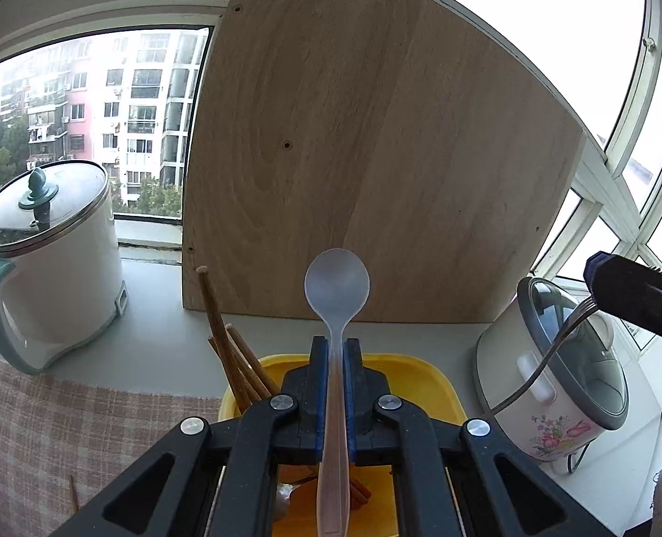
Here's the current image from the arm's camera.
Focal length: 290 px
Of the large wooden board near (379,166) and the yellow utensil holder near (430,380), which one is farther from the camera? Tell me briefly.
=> The more distant is the large wooden board.
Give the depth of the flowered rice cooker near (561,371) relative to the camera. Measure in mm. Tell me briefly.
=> Looks like 212 mm.
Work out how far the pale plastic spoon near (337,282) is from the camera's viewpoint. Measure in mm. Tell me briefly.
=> About 138 mm from the camera.
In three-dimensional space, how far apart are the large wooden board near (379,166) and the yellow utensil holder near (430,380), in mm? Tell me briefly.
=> The distance is about 207 mm.
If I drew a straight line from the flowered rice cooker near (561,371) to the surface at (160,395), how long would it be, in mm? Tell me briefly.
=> My estimate is 406 mm.
